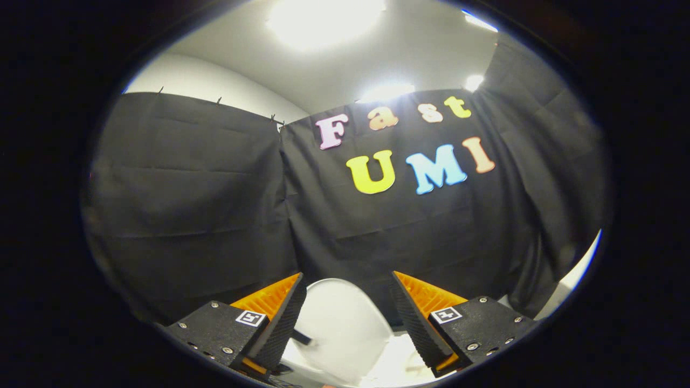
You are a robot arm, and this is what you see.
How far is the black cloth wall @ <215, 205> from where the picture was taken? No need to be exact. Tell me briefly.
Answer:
30 inches.
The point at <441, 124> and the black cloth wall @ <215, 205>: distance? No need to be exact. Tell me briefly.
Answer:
Close to 68 inches.
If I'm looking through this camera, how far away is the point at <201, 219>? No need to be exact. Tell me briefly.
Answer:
The depth is 26 inches.
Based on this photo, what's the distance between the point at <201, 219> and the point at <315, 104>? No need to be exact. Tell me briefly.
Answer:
Roughly 135 inches.
